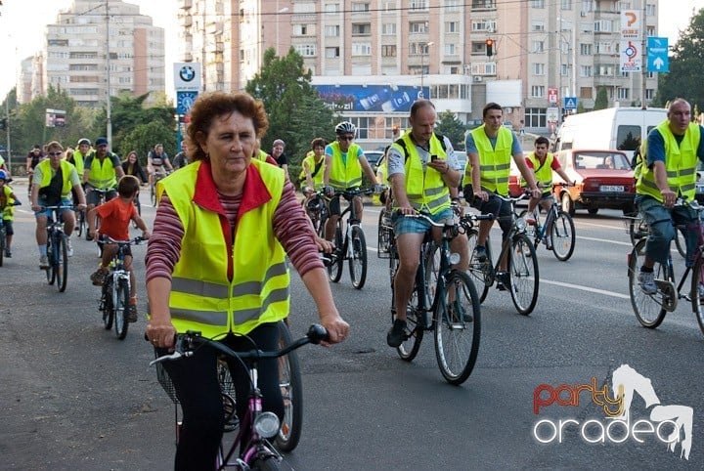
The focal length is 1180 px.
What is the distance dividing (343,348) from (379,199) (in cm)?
288

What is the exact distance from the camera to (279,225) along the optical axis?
14.7ft

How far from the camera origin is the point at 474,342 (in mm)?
7578

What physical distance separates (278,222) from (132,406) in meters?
3.55

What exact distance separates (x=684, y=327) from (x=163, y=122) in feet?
166

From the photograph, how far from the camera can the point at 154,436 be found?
682 cm

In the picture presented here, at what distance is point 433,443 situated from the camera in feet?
21.2

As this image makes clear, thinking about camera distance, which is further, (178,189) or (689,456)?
(689,456)

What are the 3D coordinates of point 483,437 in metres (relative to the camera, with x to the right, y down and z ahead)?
(0.73, 1.12, 6.56)

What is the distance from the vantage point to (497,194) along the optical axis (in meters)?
11.9

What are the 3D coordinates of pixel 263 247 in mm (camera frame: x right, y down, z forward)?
(-335, 46, 4488)

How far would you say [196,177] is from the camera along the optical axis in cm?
445

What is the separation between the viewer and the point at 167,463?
6215 millimetres

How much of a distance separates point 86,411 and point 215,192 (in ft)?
11.7

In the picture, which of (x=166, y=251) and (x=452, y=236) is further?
(x=452, y=236)

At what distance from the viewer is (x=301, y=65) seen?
5606cm

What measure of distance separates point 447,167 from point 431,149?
40cm

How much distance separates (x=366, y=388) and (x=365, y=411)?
71 cm

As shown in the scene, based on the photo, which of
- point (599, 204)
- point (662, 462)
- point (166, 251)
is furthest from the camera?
point (599, 204)

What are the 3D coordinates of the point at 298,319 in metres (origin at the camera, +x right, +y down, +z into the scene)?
(-0.51, 0.81, 11.44)

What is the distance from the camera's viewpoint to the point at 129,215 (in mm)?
11188

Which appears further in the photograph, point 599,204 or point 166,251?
point 599,204

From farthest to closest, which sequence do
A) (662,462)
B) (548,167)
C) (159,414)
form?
1. (548,167)
2. (159,414)
3. (662,462)
